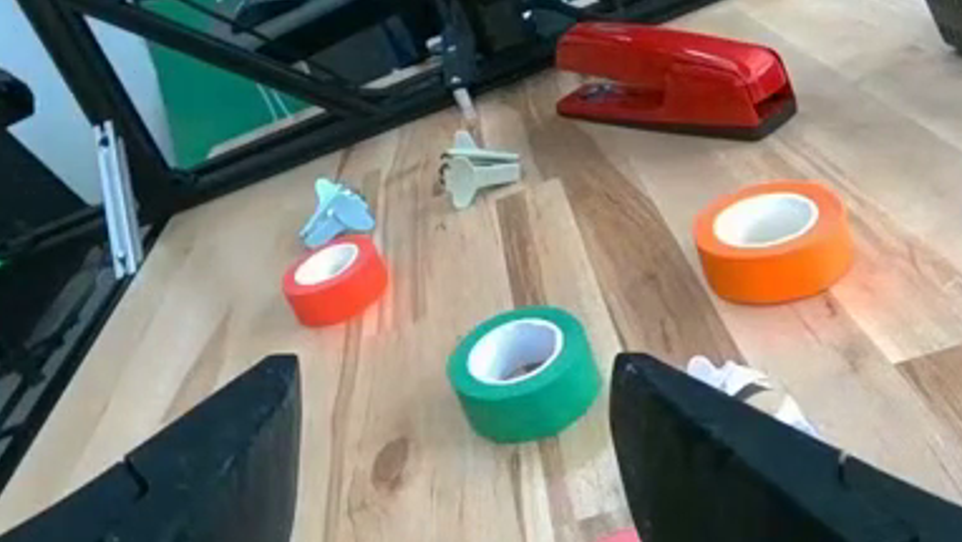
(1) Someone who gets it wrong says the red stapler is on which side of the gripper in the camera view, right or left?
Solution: left
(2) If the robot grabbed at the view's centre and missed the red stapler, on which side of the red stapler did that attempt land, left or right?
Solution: left
